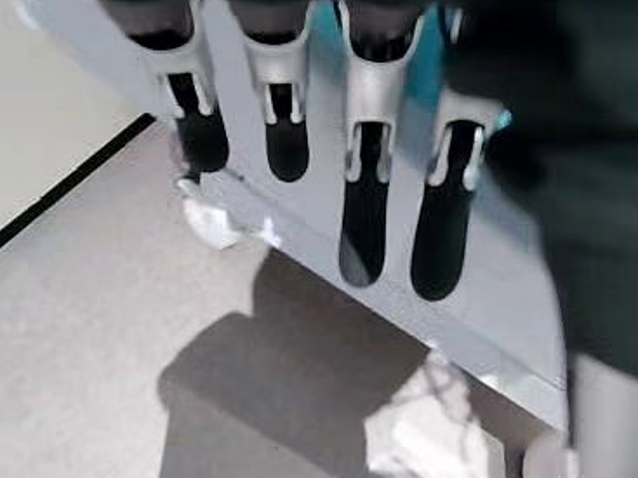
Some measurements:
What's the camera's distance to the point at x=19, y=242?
717 mm

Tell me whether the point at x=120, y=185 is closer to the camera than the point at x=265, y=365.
nope

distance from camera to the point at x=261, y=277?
776 mm

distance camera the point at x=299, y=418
660 mm

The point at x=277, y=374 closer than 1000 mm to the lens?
yep

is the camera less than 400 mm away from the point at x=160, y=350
nope

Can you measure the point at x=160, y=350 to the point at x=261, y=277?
181 mm

